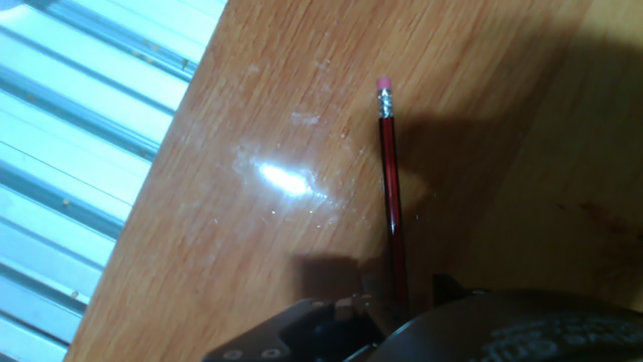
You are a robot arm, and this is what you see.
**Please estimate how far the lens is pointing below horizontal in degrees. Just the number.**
87

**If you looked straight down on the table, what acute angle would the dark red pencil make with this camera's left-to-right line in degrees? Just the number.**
85

